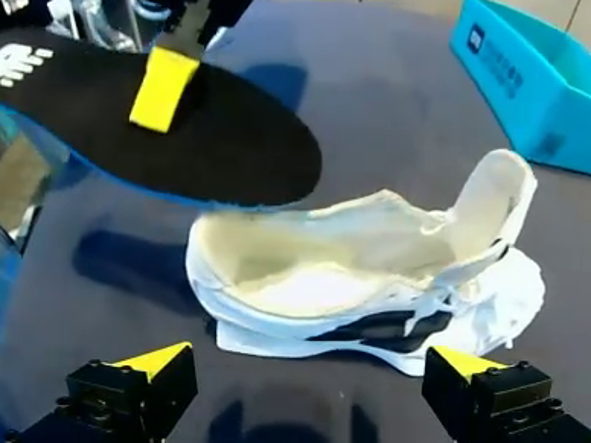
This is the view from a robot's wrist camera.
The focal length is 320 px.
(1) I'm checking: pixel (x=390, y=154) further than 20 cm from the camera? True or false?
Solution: True
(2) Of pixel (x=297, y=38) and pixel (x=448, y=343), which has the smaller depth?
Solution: Pixel (x=448, y=343)
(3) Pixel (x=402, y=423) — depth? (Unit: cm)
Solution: Around 20.4 cm
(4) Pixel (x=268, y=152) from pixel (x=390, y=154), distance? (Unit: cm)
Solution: Around 23.2 cm
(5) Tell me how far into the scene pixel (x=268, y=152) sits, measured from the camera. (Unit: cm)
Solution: Around 17.7 cm
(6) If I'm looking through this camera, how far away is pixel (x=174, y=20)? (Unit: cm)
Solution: Around 14.5 cm
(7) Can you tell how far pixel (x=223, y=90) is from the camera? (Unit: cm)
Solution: Around 17.1 cm
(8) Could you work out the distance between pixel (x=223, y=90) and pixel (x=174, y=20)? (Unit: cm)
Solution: Around 5.3 cm
